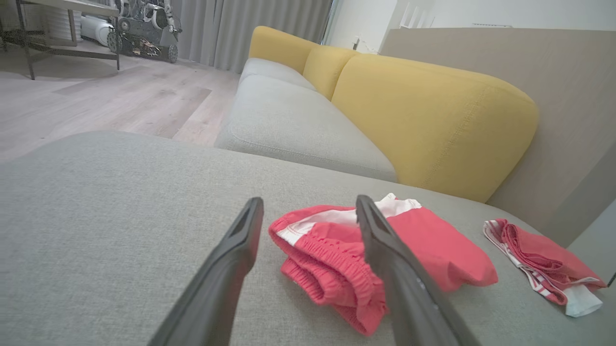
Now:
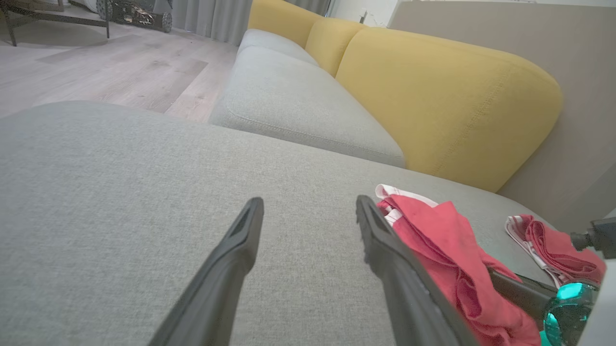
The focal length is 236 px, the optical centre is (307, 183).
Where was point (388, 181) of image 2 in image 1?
[376, 193]
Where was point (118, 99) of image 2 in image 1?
[129, 126]
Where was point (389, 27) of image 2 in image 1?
[379, 53]
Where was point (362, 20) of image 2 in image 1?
[355, 47]
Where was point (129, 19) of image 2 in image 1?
[137, 52]
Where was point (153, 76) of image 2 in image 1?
[160, 104]
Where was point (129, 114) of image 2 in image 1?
[149, 141]
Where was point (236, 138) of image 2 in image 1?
[239, 159]
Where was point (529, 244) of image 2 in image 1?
[505, 245]
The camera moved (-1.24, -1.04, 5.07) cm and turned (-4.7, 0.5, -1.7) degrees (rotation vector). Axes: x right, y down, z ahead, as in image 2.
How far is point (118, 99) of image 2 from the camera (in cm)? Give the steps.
Same point in image 1: (129, 126)
Lens distortion: too large to triangulate
Estimated depth ≈ 106.5 cm
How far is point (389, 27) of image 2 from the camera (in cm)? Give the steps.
Same point in image 1: (379, 53)
Lens distortion: small
Without the rotation = (379, 53) rotated by (4.7, -0.5, 1.7) degrees = (385, 29)
Disparity in x = 385 - 389 = -4 px, too small to triangulate
Estimated depth ≈ 161.7 cm
